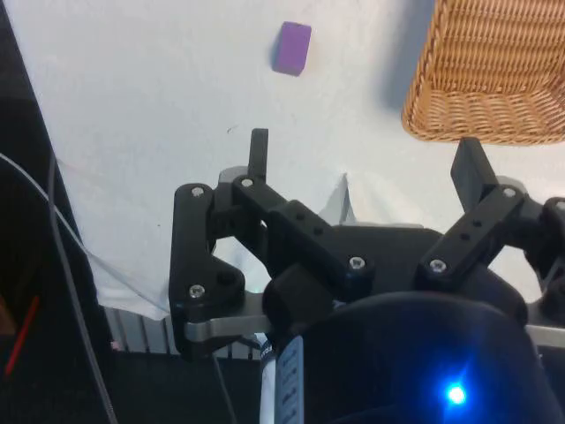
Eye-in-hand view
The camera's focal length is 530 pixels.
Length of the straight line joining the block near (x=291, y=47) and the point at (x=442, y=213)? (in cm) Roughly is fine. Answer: Approx. 32 centimeters.
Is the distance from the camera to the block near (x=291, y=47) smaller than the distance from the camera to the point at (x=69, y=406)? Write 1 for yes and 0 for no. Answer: 1
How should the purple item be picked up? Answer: Center the open fingers over it, then close them gently on two opposite sides.
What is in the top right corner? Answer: It is a tan woven wicker basket.
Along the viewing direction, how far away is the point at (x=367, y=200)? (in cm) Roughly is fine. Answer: Approx. 71 centimeters.
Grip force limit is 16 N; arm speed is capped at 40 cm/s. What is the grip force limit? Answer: 16 N
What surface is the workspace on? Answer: A white, cloth-like covering
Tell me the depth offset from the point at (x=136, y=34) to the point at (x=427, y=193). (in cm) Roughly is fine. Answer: Approx. 14 centimeters.
